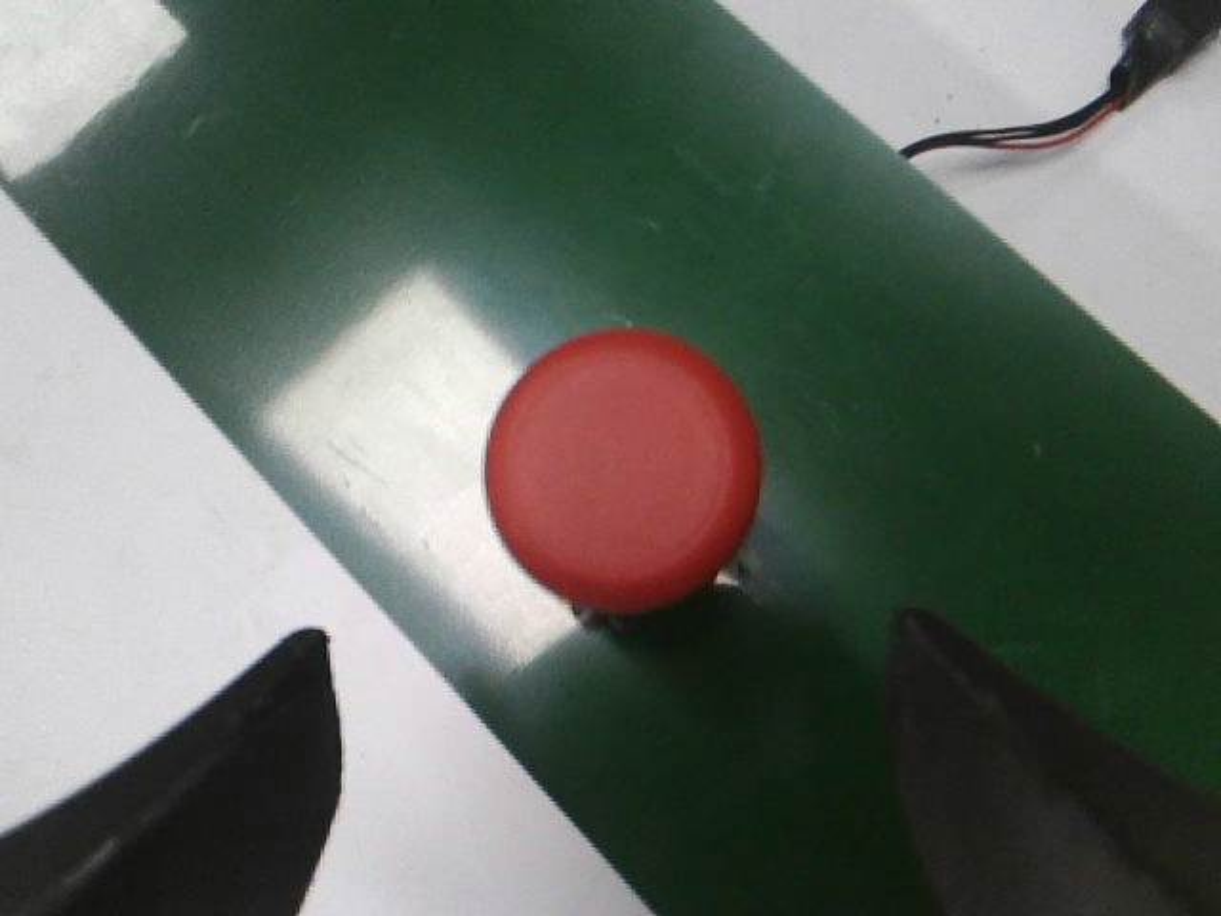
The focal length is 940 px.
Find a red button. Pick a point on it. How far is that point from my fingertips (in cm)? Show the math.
Where the fingertips would meet: at (628, 693), depth ~ 11.7 cm
Red button: at (624, 466), depth ~ 11.6 cm
Ahead = object depth - fingertip depth = 11.6 - 11.7 = -0.1 cm
Right of the fingertips ~ 0.0 cm
Down from the fingertips ~ -2.8 cm
Distance = sqrt(ahead**2 + right**2 + down**2) = sqrt((-0.1)**2 + 0.0**2 + (-2.8)**2) = 2.8 cm
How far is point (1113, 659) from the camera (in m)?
0.184
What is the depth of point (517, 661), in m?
0.195
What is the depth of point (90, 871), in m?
0.067
